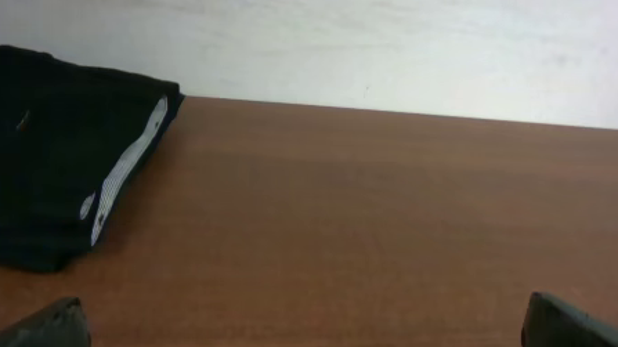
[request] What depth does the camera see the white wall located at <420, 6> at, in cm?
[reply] 56.8cm
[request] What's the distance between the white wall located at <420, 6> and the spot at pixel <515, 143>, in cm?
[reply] 22.1cm
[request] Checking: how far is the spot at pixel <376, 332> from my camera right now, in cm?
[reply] 31.3cm
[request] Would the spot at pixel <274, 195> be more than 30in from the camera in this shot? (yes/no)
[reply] no
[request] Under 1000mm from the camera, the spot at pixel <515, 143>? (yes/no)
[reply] yes
